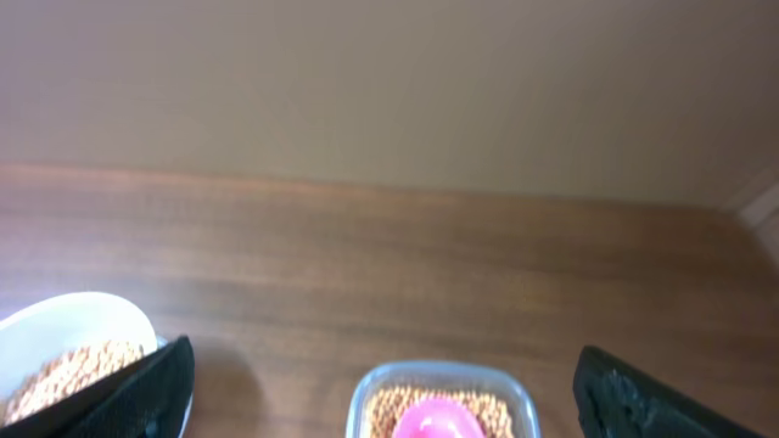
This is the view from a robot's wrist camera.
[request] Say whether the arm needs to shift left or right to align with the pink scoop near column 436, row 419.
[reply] Right.
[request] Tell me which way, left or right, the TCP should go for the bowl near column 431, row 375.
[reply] Right.
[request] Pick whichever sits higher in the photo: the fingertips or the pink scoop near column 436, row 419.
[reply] The fingertips.
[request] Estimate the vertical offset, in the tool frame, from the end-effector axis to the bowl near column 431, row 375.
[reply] Down by 20.8 cm.
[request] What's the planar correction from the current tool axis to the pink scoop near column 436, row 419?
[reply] Right by 4.4 cm, then down by 23.5 cm.
